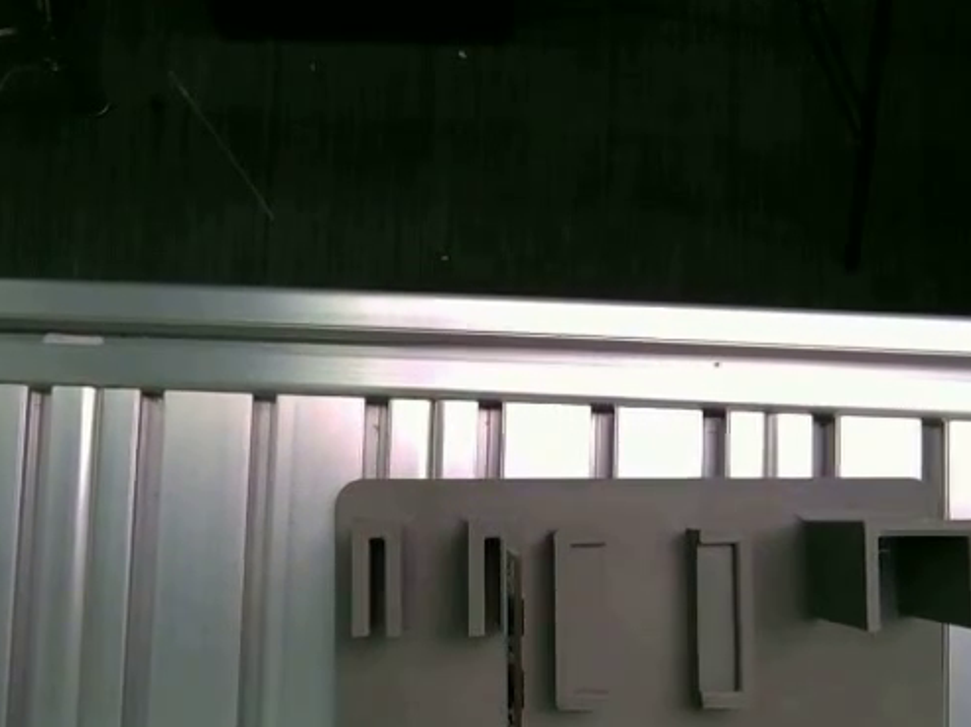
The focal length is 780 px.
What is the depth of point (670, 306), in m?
0.277
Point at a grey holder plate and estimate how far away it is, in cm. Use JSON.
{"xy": [735, 637], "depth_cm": 25.5}
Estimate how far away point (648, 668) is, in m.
0.264
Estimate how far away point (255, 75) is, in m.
1.106
